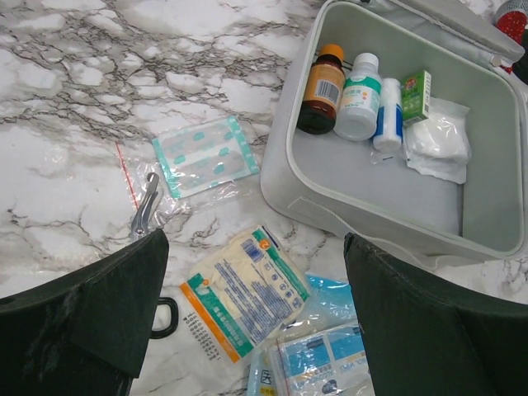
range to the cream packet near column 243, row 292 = 29 centimeters
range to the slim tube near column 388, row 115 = 36 centimeters
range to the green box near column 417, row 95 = 37 centimeters
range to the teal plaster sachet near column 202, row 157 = 32 centimeters
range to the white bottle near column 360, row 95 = 34 centimeters
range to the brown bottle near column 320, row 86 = 33 centimeters
